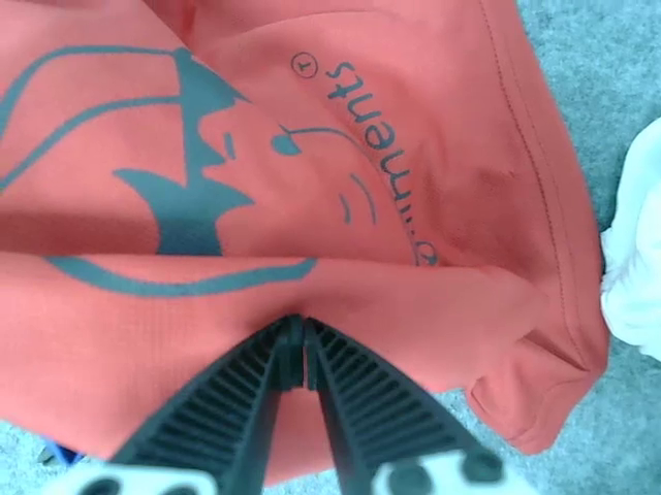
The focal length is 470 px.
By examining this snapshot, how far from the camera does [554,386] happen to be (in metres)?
0.221

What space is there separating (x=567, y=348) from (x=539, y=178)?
0.079 meters

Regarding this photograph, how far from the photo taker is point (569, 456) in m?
0.235

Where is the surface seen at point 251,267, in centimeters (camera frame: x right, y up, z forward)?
(-1.8, -0.6, 12.3)

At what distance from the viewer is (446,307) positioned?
0.161 meters

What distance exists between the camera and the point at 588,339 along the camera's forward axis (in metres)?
0.218

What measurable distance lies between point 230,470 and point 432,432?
0.036 metres

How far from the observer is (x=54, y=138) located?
13.4cm

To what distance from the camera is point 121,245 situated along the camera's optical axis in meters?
0.127

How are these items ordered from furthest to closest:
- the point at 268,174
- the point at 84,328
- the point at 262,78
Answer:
the point at 262,78 → the point at 268,174 → the point at 84,328

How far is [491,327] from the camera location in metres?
0.175

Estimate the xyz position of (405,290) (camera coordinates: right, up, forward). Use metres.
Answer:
(0.027, -0.015, 0.150)

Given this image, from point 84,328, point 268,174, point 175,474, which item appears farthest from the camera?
point 268,174

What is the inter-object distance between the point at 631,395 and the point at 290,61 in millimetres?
226

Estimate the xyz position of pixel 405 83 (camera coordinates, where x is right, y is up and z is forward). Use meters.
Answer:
(0.039, 0.075, 0.219)

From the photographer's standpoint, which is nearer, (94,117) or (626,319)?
(94,117)

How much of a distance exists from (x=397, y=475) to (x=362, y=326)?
0.073m

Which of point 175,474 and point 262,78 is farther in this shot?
point 262,78

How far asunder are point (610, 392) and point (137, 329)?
22.1 centimetres

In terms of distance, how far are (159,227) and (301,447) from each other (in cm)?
7.4

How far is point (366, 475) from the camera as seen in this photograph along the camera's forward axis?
0.080 m

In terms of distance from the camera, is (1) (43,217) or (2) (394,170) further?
(2) (394,170)

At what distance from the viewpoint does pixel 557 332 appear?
217mm
